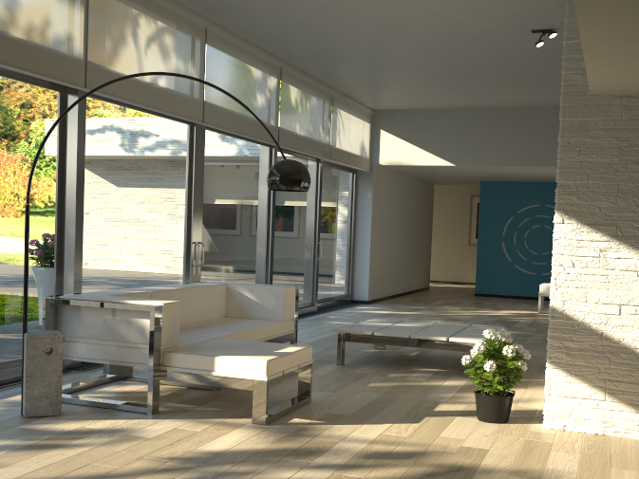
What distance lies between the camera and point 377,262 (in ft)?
45.2

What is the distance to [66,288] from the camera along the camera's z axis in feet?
20.1

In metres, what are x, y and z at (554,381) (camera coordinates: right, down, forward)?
(1.38, 0.84, 4.97)

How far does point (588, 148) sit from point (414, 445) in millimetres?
1975

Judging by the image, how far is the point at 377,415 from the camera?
5125mm

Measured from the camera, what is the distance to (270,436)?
4.48m

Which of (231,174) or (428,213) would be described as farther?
(428,213)

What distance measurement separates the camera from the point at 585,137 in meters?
4.92

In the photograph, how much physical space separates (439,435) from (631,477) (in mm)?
1060

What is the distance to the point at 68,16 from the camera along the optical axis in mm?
5932

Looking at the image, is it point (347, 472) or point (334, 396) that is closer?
point (347, 472)

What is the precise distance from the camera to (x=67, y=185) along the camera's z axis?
20.1ft

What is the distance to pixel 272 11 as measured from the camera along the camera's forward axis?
7567 millimetres

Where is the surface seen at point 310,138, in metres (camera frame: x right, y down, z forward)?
(-0.11, -1.27, 10.72)

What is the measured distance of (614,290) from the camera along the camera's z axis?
486 centimetres

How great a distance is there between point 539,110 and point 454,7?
566 cm

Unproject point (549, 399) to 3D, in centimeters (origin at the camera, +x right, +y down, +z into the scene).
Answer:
(135, 95, 498)

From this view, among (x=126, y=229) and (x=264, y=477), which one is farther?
(x=126, y=229)

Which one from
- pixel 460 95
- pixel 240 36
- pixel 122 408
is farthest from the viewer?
pixel 460 95

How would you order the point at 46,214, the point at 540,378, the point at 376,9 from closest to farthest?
the point at 46,214, the point at 540,378, the point at 376,9

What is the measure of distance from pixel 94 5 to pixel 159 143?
143 cm

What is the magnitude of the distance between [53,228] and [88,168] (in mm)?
549

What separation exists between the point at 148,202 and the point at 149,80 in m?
1.02
